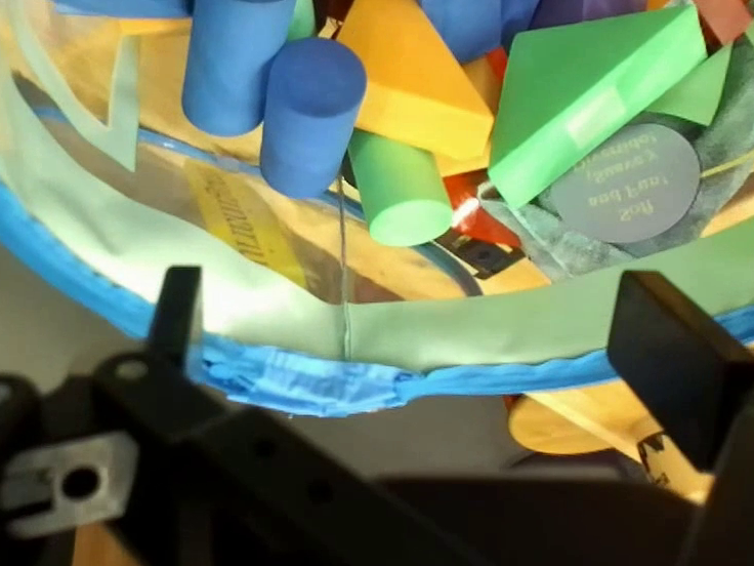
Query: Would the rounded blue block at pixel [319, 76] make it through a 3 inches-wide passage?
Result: yes
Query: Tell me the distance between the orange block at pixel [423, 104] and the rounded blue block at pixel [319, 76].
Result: around 1.9 inches
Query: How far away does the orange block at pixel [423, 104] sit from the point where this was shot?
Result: around 12.1 inches
